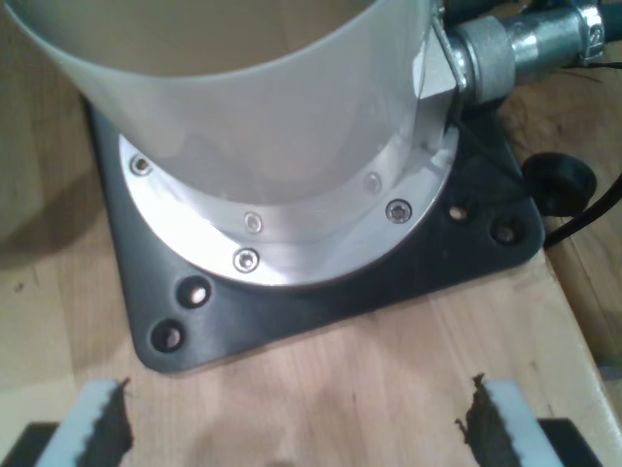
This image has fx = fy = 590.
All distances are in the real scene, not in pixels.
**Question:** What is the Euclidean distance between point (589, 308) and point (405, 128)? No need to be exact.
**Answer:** 829 millimeters

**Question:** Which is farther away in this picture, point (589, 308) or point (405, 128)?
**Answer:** Point (589, 308)

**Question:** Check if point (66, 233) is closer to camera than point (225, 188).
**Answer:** No

